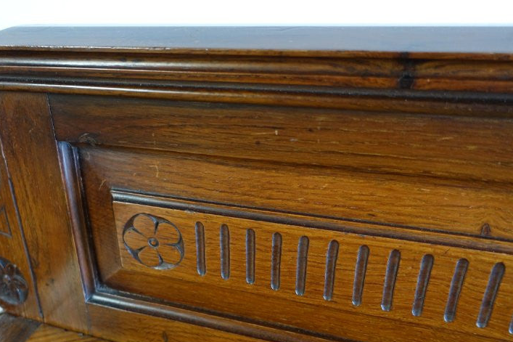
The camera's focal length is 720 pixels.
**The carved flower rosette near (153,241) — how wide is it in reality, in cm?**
5.3 centimetres

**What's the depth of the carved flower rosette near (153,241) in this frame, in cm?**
56.5 centimetres

